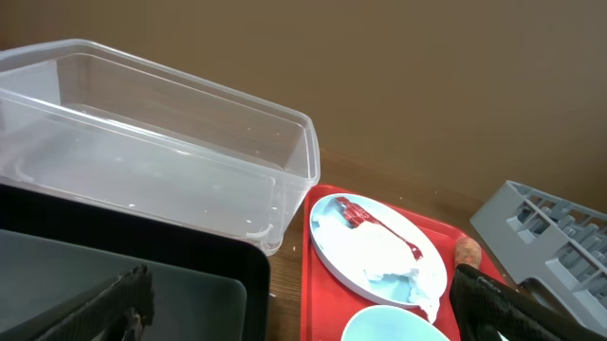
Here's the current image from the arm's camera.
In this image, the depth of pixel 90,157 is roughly 274 millimetres.
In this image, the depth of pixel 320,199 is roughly 417 millimetres.
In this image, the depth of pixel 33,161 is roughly 275 millimetres.
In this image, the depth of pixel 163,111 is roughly 427 millimetres.
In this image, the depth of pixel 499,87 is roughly 562 millimetres.
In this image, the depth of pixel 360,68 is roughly 551 millimetres.
